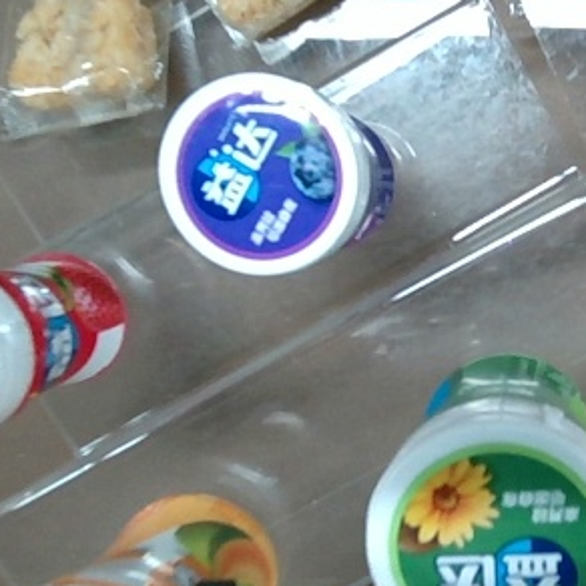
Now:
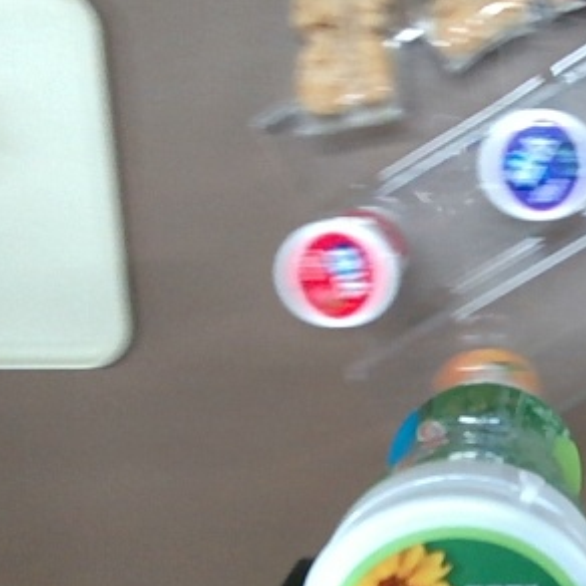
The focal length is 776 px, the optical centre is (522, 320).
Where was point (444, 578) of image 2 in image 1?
moved
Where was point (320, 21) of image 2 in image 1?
out of view
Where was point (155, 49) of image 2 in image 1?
out of view
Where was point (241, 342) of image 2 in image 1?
out of view
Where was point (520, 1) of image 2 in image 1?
out of view
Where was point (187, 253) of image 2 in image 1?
out of view
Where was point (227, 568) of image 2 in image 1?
out of view
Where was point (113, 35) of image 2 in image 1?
out of view
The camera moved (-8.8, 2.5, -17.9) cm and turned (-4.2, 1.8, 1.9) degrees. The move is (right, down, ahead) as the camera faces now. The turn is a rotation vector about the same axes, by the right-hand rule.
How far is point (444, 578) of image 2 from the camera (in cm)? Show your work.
Match in image 1: it moved, so can't triangulate
Depth ≈ 12.5 cm
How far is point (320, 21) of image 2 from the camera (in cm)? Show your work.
Match in image 1: out of view, so can't triangulate
Depth ≈ 49.0 cm
